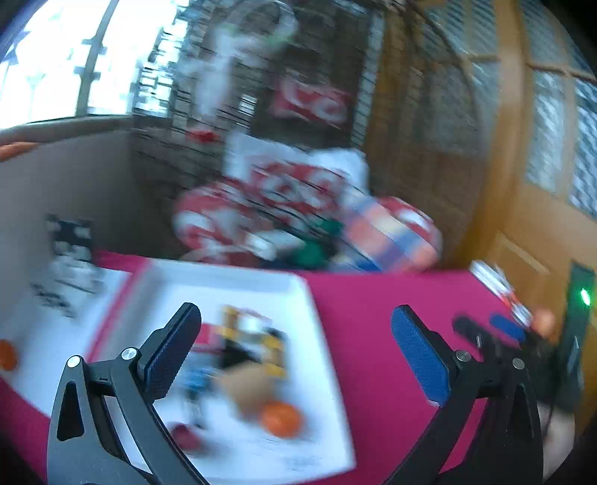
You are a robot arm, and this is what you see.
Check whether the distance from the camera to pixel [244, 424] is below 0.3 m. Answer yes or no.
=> yes
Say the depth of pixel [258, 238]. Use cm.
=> ~46.6 cm
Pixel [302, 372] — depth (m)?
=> ~0.257 m
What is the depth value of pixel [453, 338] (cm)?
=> ~33.6 cm
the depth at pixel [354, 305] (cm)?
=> ~39.6 cm
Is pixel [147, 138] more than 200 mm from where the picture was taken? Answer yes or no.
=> yes
